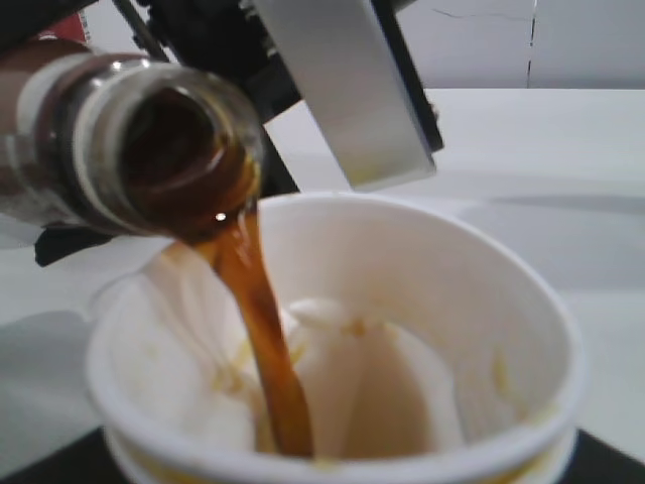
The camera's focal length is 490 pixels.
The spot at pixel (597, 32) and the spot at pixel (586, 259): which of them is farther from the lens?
the spot at pixel (597, 32)

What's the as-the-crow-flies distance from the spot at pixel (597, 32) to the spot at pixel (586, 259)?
37.3 centimeters

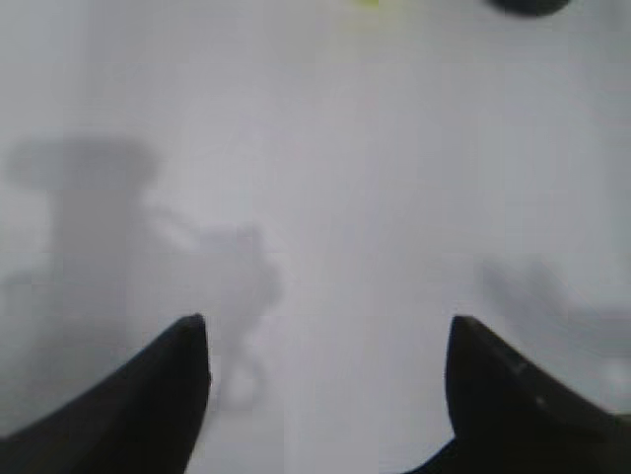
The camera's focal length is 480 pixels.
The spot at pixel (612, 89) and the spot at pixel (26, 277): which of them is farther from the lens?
the spot at pixel (612, 89)

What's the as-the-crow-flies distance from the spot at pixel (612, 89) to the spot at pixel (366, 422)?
30.0 centimeters

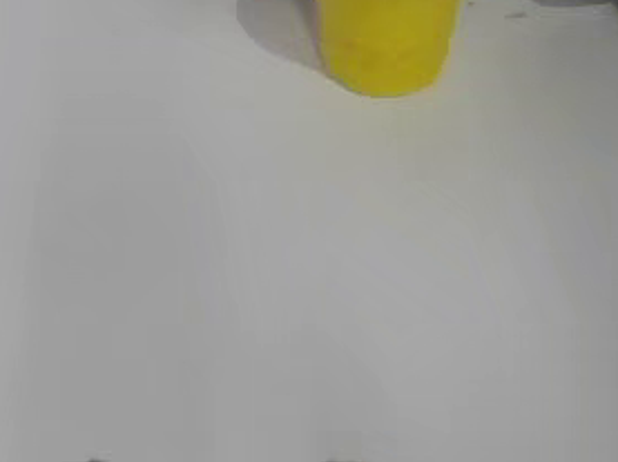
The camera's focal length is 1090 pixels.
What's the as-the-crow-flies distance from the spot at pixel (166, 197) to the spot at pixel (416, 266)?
9.2 centimeters

